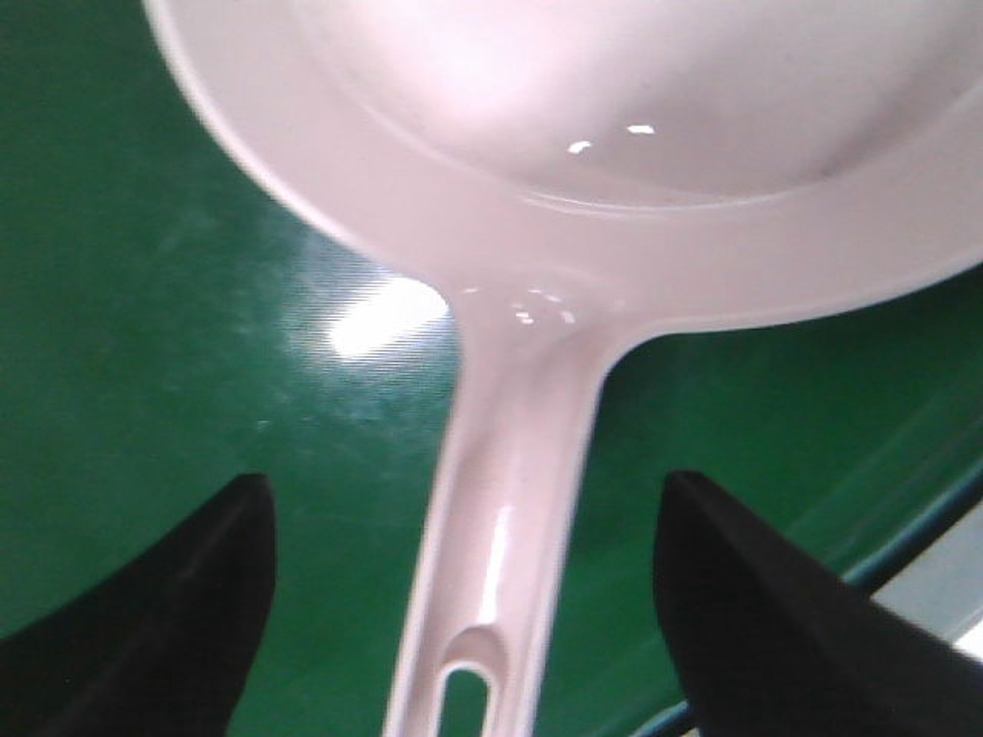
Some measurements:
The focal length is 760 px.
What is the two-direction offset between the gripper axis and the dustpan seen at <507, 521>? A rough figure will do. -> 0.01 m right and 0.02 m down
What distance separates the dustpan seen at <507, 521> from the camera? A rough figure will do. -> Approx. 0.16 m
